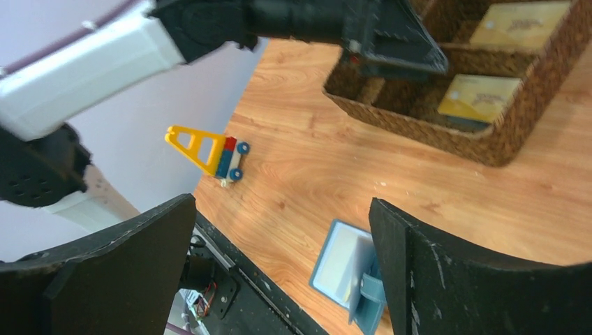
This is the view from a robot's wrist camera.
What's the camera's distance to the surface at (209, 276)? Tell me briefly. The estimated depth of the surface at (209, 276) from the camera is 57.7 cm.
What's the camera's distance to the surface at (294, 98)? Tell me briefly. The estimated depth of the surface at (294, 98) from the camera is 64.4 cm.
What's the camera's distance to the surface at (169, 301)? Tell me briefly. The estimated depth of the surface at (169, 301) from the camera is 11.8 cm.
